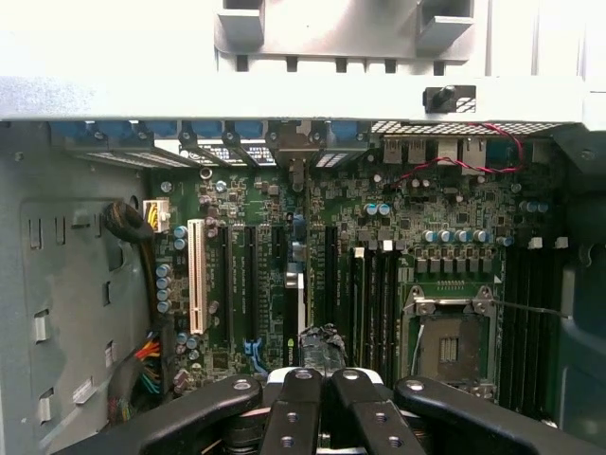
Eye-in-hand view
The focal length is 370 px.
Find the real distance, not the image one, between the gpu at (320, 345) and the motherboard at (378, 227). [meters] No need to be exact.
~0.15 meters

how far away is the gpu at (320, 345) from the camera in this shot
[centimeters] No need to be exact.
~16 centimeters

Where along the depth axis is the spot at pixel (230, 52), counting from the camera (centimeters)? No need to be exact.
~29 centimeters

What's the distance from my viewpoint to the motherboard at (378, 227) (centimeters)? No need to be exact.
~29 centimeters

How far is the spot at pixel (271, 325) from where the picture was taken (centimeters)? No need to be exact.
~29 centimeters

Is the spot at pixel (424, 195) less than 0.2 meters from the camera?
No

